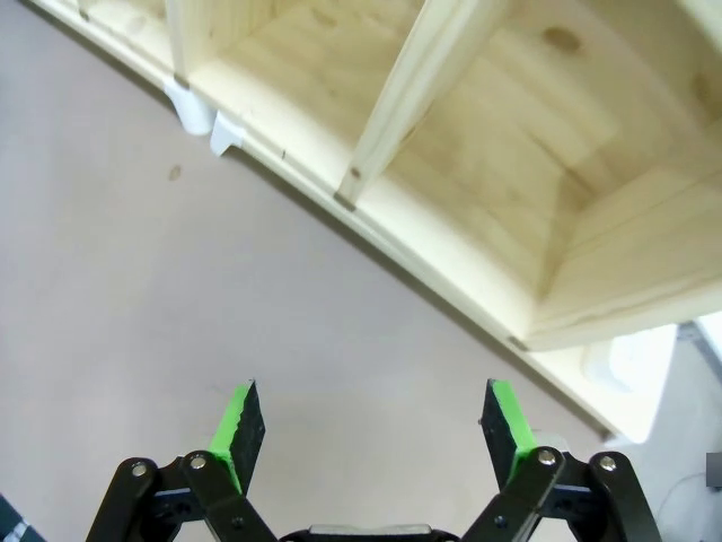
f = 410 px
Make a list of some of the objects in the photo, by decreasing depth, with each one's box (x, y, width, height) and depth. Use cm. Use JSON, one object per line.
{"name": "light wooden shelf", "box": [33, 0, 689, 442], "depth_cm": 37.2}
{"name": "white plastic bracket", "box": [164, 77, 51, 59], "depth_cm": 34.6}
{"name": "white plastic bracket", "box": [210, 112, 36, 44], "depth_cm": 33.2}

